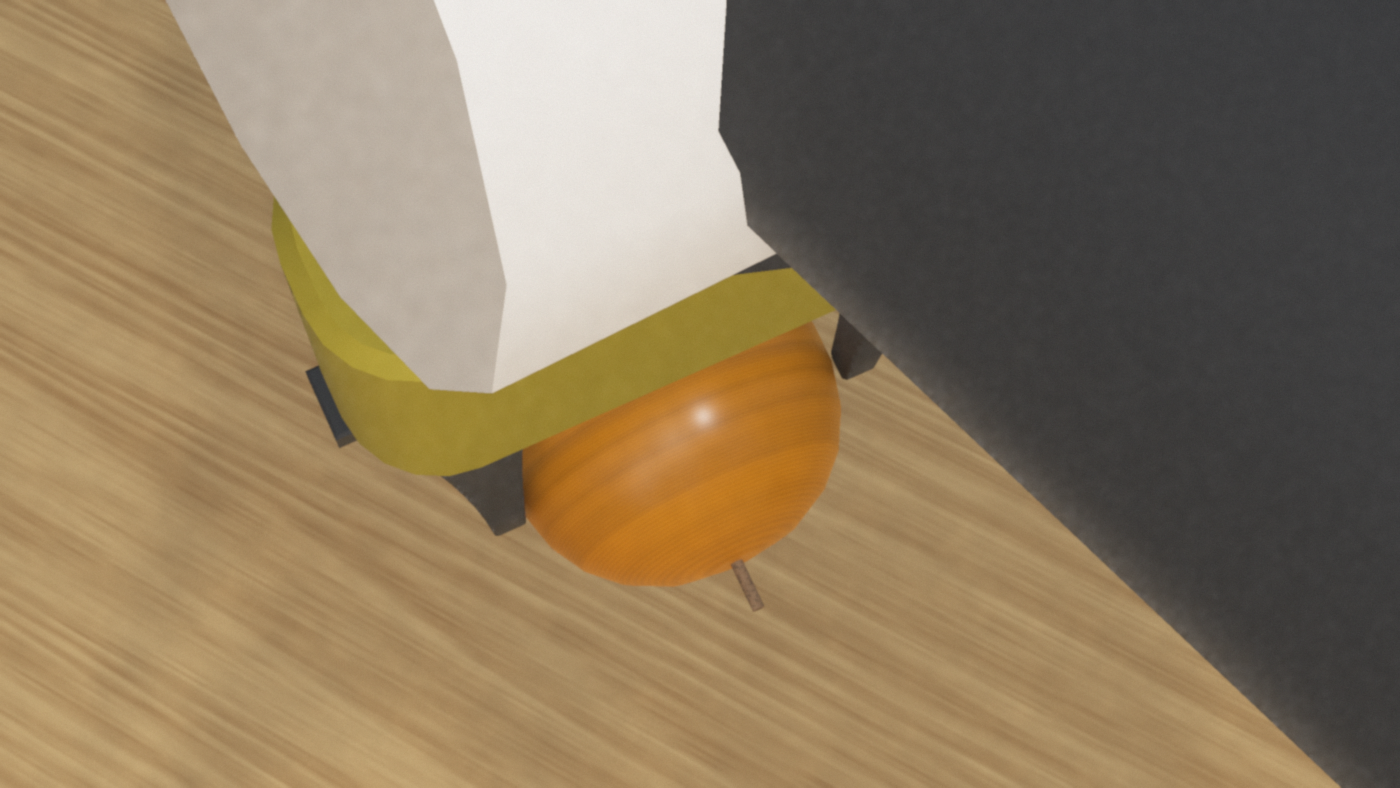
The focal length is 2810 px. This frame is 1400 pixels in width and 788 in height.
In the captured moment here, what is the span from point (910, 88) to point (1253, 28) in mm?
28

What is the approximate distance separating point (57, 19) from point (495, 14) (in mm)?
646

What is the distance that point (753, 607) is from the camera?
54.3 centimetres

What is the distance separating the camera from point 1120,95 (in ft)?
0.610

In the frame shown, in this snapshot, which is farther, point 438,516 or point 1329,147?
point 438,516

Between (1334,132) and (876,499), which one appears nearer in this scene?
(1334,132)

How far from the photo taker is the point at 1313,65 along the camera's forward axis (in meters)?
0.177

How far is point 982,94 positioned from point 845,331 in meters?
0.336

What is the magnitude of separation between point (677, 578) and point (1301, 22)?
0.372m

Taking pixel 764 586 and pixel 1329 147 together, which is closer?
pixel 1329 147

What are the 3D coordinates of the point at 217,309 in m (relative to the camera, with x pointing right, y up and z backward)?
(-0.131, 0.023, -0.763)

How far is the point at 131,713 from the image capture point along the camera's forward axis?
695mm

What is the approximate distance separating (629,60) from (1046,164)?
0.037 m

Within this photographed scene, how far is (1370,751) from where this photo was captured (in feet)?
0.607

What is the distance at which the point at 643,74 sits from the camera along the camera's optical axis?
8.38 inches

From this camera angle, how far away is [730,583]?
71.5 cm

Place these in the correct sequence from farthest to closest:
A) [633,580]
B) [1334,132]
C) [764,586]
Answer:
[764,586] > [633,580] > [1334,132]

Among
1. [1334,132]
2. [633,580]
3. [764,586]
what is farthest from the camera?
[764,586]

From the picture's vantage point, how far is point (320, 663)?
2.304 feet

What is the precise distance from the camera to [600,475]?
52.4 cm

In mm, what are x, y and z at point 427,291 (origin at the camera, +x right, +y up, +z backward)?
(-24, 9, -243)

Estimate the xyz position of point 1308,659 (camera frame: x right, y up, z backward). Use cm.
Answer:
(4.0, -1.7, -18.5)

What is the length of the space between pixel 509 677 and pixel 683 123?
0.493 meters
